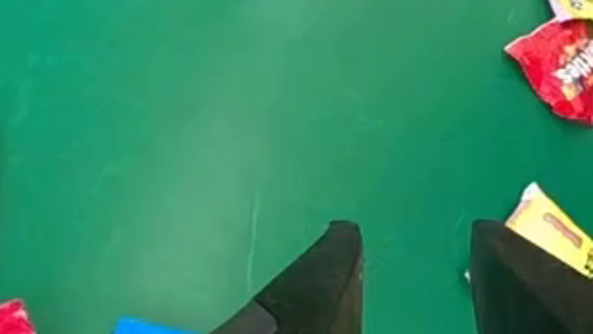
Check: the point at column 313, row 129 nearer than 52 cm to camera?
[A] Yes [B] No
[A]
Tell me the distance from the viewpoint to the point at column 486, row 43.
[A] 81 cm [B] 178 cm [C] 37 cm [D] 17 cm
[C]
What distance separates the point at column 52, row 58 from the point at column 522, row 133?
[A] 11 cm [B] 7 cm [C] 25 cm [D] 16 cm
[C]
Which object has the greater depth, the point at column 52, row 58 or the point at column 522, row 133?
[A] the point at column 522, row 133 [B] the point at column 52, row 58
[A]
